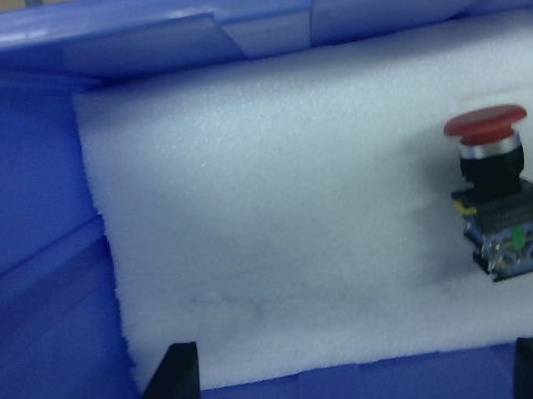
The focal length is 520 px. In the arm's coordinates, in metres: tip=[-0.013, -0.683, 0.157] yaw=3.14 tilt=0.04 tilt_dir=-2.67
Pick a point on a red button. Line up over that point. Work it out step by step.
Red button: at (481, 126)
Where the gripper would land: (328, 253)
Error right in the picture ≈ 0.068 m
Error up in the picture ≈ 0.067 m
Picture right, in the arm's axes = (cos(yaw), sin(yaw)) = (cos(3.14), sin(3.14)) = (-1.000, 0.002)
Picture up, in the arm's axes = (-sin(yaw), cos(yaw)) = (-0.002, -1.000)
Move = error right × picture right + error up × picture up = 0.068 × (-1.000, 0.002) + 0.067 × (-0.002, -1.000) = (-0.068, -0.067) m
New position = tip + move = (-0.013, -0.683) + (-0.068, -0.067) = (-0.081, -0.750) m
Distance to move = √((-0.068)² + (-0.067)²) = 0.095 m
Already lined up (within 0.02 m)? 0.095 ≥ 0.02, so no
